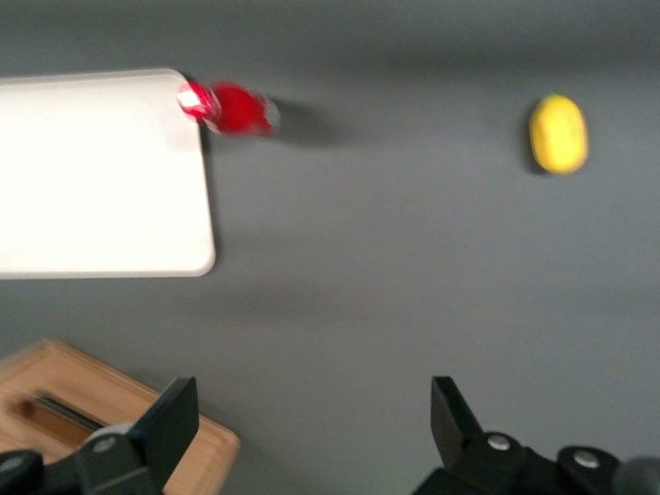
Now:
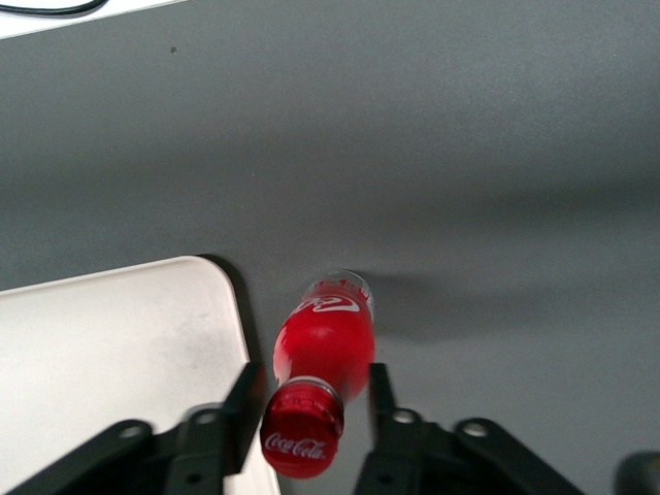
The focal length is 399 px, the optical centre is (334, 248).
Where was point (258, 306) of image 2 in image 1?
hidden
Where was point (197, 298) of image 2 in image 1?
[171, 98]
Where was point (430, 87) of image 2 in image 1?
out of view
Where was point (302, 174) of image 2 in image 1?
[242, 25]
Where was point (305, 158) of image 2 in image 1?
[244, 15]
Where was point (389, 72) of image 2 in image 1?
out of view
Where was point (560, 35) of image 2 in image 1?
out of view
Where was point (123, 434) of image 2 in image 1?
on the gripper
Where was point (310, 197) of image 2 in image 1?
[245, 41]
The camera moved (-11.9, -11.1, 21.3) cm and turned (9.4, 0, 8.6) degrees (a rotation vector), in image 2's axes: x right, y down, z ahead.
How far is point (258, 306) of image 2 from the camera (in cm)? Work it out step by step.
Match in image 1: hidden, so can't triangulate
Depth ≈ 30.5 cm
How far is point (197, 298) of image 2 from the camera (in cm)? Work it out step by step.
Match in image 1: (171, 98)
Lens distortion: small
Corrected for the turn = (171, 98) rotated by (-9.4, 0, -8.6) degrees = (163, 193)
Disparity in y = 193 - 298 = -105 px
Pixels from centre = 193 - 248 = -55 px
Depth = (focal length · move down - pixels from centre · move ahead) / disparity = (399 · (-11.1) - (-55) · 21.3) / (-105) = (-4428.9 - (-1171.5)) / (-105) = -3257.4 / (-105) = 31.0 cm
